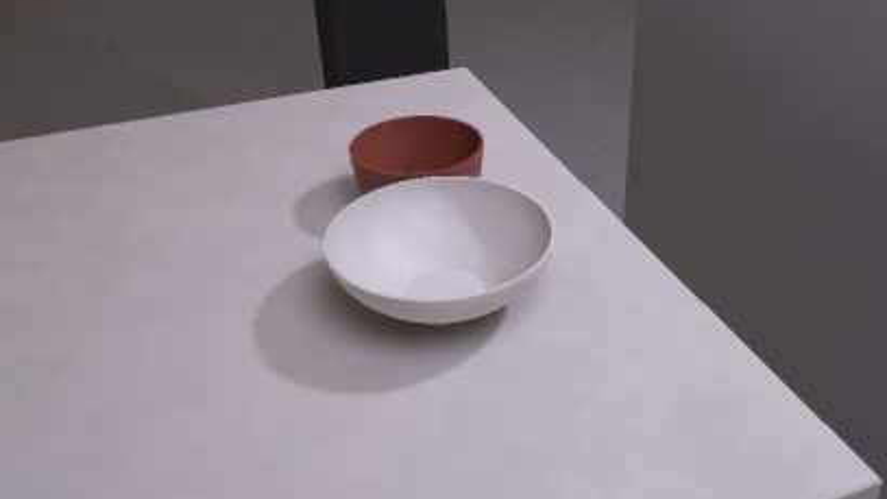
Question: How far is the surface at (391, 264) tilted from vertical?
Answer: 55°

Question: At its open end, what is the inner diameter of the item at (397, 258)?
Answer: 197mm

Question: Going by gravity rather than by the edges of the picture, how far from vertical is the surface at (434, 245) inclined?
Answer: 55°

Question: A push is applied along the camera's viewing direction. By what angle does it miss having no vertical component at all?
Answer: 33°

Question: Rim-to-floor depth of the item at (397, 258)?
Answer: 66mm

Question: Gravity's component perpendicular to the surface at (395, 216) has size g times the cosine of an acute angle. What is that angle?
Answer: 53°

